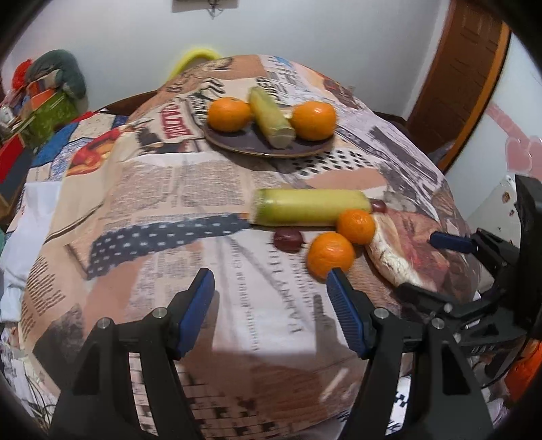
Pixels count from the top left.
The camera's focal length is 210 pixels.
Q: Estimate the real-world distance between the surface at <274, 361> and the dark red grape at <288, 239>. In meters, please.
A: roughly 0.094 meters
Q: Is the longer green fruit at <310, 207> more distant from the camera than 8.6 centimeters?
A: yes
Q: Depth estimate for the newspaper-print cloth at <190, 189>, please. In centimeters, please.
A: roughly 19.9 centimeters
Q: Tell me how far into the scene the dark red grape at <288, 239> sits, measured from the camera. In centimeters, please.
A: roughly 16.7 centimeters
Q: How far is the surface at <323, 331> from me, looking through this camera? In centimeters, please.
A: roughly 12.8 centimeters
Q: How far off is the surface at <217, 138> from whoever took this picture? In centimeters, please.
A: roughly 25.6 centimeters
